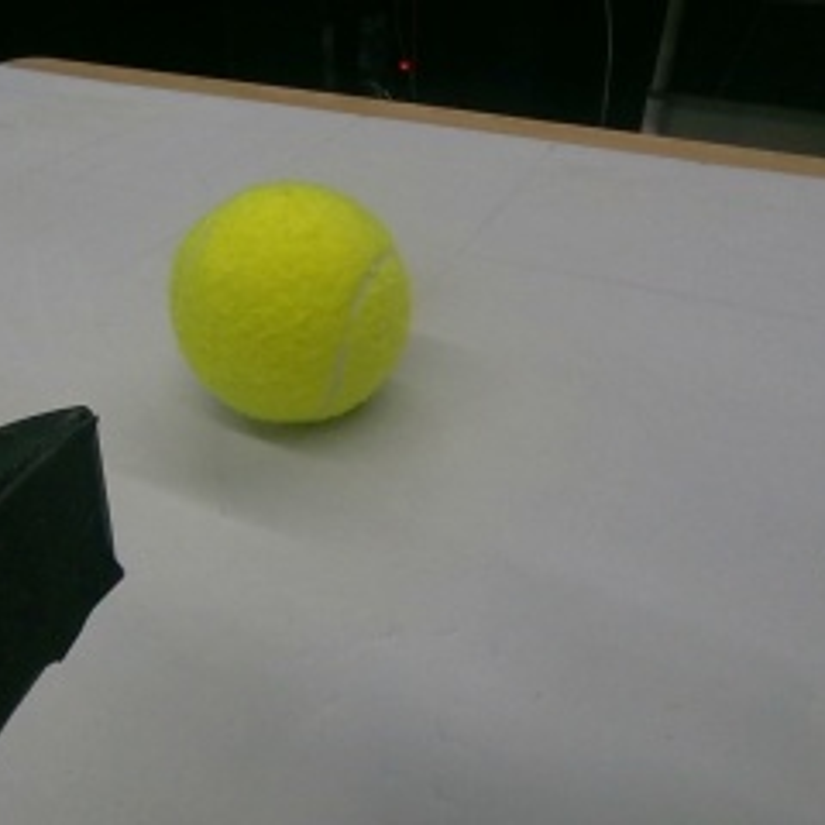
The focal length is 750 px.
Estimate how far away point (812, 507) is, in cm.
19.7
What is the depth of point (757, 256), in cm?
30.9
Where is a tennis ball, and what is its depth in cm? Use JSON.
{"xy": [287, 276], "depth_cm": 18.1}
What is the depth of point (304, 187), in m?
0.197
